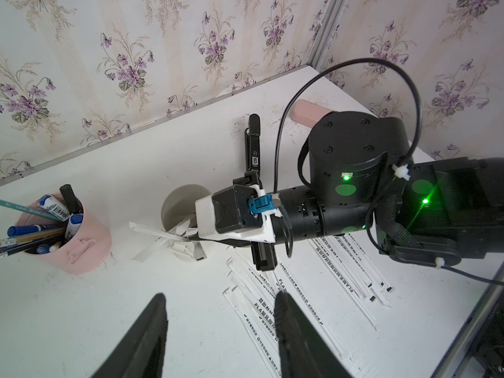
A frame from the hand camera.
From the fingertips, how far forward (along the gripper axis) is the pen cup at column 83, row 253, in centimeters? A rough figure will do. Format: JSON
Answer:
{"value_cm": 20}
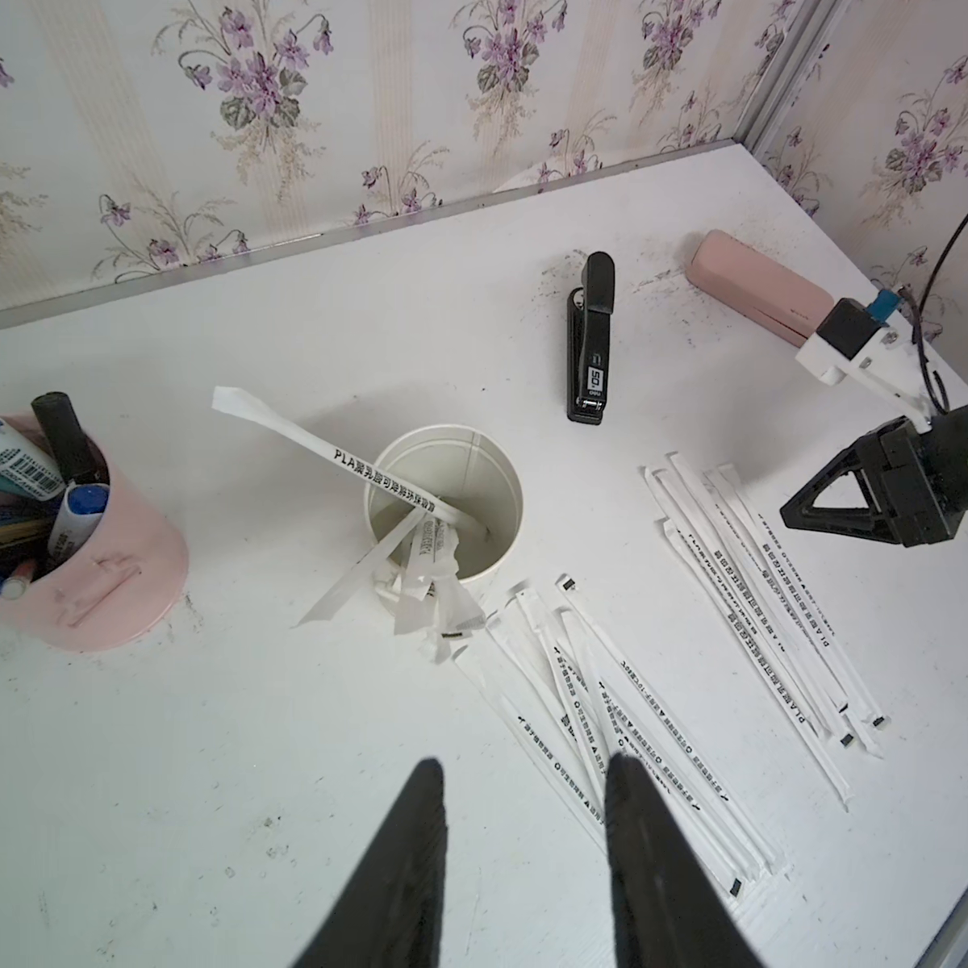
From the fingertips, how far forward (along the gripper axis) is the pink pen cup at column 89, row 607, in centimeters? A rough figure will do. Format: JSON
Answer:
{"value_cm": 16}
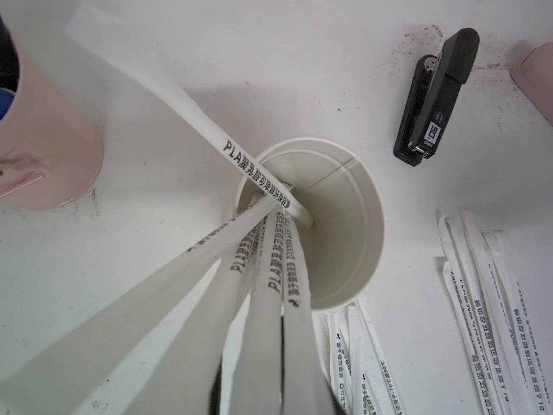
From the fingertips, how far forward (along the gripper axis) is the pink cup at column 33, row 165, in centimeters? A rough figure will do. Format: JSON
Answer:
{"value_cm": 9}
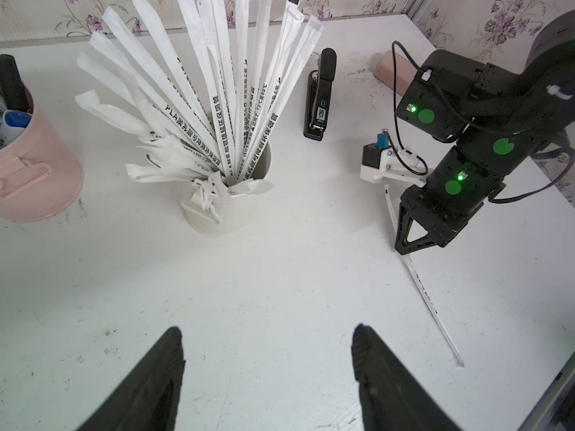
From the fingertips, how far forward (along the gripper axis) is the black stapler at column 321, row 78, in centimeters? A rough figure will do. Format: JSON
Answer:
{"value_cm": 41}
